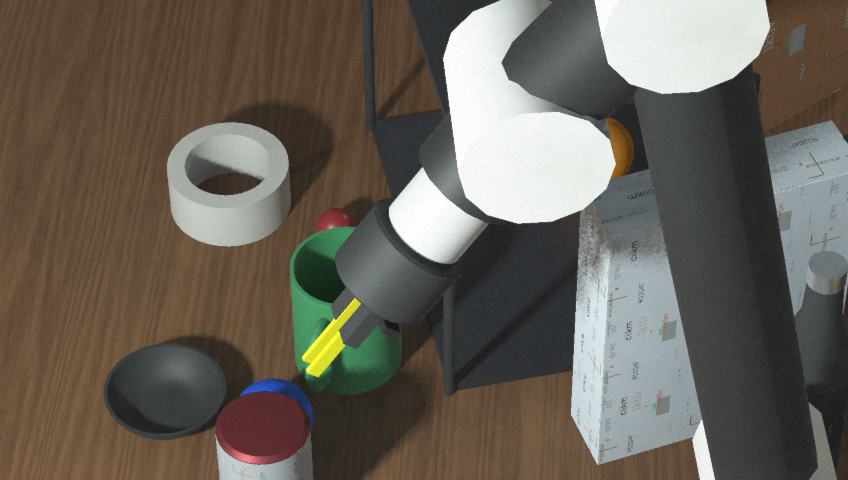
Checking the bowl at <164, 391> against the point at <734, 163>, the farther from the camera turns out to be the bowl at <164, 391>.
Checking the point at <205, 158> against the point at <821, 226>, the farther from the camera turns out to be the point at <205, 158>.
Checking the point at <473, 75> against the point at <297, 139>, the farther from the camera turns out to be the point at <297, 139>.
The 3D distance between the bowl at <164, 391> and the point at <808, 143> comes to 0.6 metres.
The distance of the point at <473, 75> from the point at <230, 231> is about 0.6 metres.
